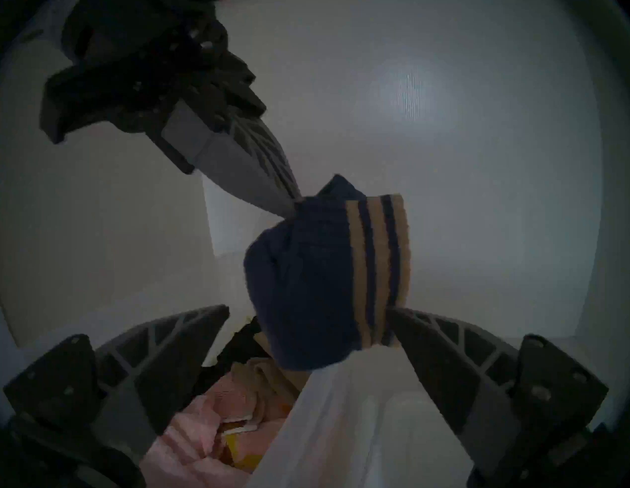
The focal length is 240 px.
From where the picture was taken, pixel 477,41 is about 15 inches away.
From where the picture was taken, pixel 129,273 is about 19 inches away.
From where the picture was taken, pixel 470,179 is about 18 inches away.
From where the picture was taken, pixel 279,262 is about 5 inches away.
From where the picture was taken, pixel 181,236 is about 24 inches away.
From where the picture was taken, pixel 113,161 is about 17 inches away.
